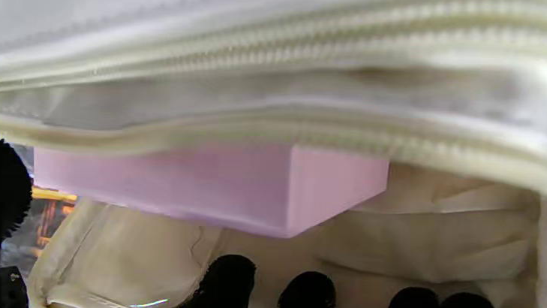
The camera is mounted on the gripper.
Input: Is the point at <418, 269> more than 4.6 cm from where the picture was taken?
Output: Yes
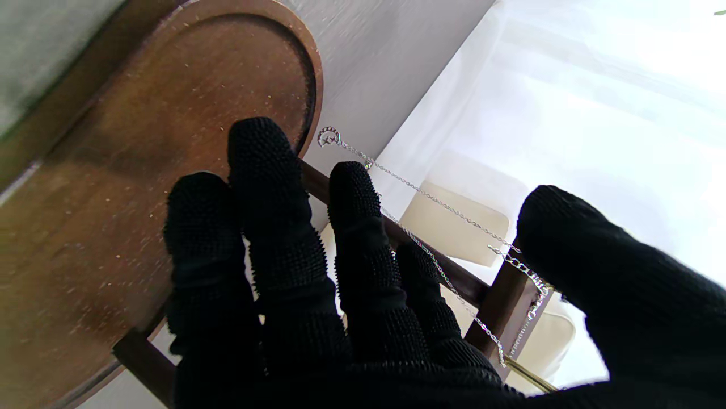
Input: Is the point at <128, 216> more than 5 cm from where the picture was taken?
Output: Yes
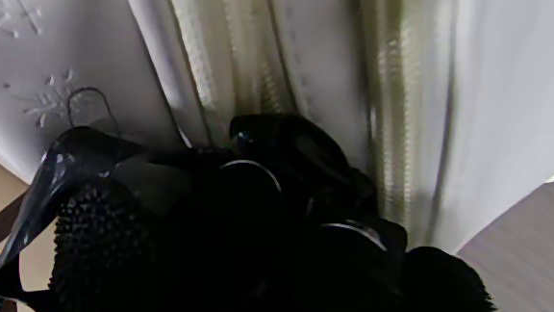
Input: Is the point at <505, 245> more than 32 cm from where the picture was taken?
Output: No
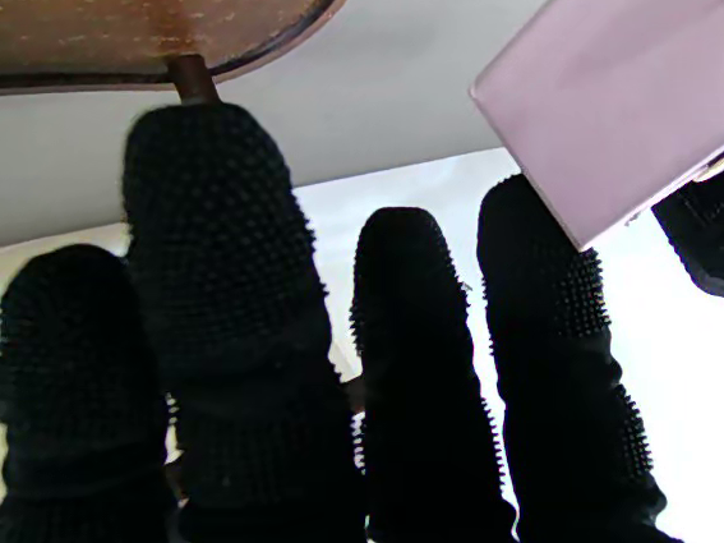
Input: Is the point at <396, 179> more than 100 cm from where the picture was taken?
Output: No
